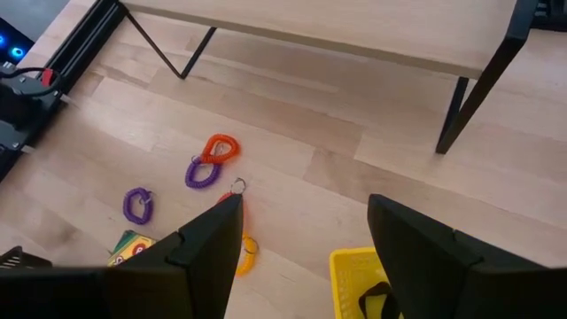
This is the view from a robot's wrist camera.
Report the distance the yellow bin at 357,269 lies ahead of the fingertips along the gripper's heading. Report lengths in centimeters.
Still 13.5 cm.
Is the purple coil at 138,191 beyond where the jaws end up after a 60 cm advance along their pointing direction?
No.
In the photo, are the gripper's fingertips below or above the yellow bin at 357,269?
The gripper's fingertips appear above the yellow bin at 357,269 in the photo.
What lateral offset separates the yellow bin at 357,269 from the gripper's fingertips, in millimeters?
65 mm right, roughly.
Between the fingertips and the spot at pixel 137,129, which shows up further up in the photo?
The spot at pixel 137,129 is further up in the photo.
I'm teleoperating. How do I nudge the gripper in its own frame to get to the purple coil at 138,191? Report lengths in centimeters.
Go 21.5 cm left, 13.3 cm down and 26.9 cm forward.
